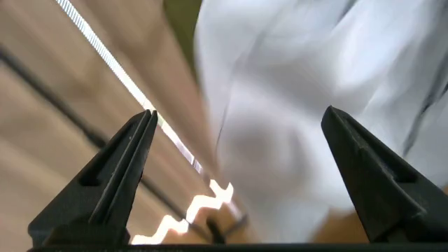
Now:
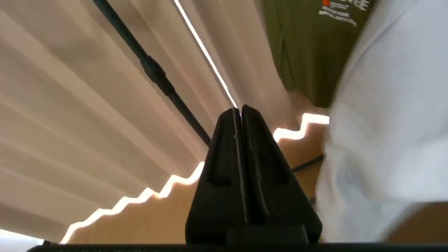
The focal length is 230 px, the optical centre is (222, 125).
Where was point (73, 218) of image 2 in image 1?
out of view
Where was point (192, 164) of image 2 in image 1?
[153, 221]
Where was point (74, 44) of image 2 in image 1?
[14, 118]
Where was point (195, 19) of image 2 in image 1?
[139, 84]
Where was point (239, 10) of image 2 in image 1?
[179, 73]
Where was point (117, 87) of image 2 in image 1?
[65, 154]
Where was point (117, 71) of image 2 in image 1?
[63, 138]
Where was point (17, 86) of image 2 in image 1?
out of view
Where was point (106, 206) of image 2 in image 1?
out of view
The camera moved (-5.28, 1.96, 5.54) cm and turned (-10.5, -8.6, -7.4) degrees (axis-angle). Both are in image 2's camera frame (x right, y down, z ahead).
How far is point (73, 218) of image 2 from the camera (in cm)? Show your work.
Match in image 1: out of view, so can't triangulate
Depth ~ 131.3 cm
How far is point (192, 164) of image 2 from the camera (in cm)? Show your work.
Match in image 1: (153, 221)
Lens distortion: small
Corrected for the turn = (153, 221) rotated by (10.5, 8.6, 7.4) degrees = (184, 166)
Shift in x = 184 - 192 = -8 px, too small to triangulate
Depth ~ 119.7 cm
